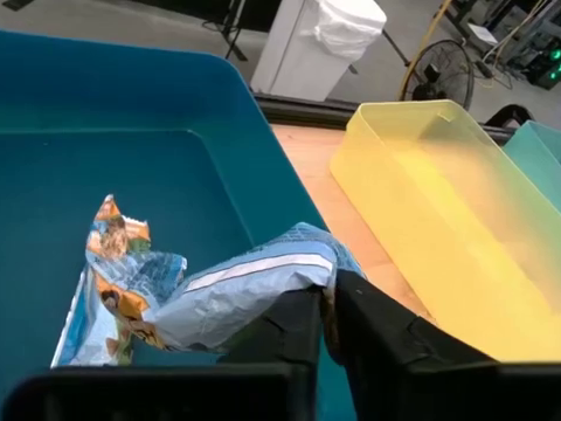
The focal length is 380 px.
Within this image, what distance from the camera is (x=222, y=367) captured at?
3.6cm

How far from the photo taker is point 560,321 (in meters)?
0.377

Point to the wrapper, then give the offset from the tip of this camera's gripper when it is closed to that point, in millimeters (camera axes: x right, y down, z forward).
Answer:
(289, 268), offset (-10, -6, -13)

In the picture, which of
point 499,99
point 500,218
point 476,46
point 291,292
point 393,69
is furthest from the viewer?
point 476,46

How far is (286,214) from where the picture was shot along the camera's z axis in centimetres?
25.6

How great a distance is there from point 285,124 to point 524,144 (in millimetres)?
350

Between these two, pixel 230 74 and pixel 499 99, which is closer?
pixel 230 74

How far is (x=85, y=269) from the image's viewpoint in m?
0.216

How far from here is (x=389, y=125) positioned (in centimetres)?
39.2

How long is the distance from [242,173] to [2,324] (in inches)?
6.73

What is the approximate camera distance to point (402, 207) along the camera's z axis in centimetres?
31.3

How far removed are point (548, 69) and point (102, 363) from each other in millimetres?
5090

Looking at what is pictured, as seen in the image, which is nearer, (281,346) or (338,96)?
(281,346)

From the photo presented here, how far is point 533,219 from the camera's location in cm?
39.9

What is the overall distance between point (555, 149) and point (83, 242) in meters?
0.661

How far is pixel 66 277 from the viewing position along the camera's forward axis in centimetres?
21.7

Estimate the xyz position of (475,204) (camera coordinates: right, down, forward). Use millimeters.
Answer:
(230, -8, 440)

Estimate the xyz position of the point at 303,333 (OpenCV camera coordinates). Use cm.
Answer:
(0.4, 2.2, 6.8)
